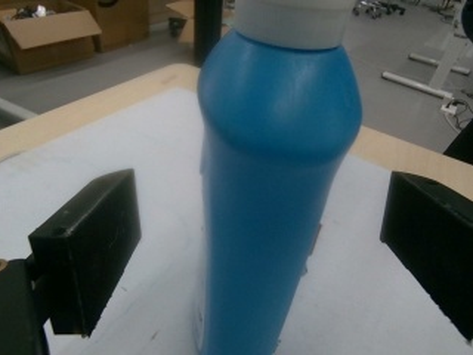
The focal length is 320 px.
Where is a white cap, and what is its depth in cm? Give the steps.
Position in the image: (290, 24)
Edges: (234, 24), (345, 24)
Size in pixels = 345 - 234 = 111 px
True size ≈ 3.0 cm
Depth = focal length × true size / size in pixels = 320 × 3.0 / 111 = 8.6 cm
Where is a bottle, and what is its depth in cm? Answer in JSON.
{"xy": [280, 96], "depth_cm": 8.2}
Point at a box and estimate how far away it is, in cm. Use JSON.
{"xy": [36, 43], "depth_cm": 185.7}
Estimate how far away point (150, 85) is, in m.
0.505
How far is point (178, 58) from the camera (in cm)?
239.3
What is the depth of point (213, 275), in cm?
12.6
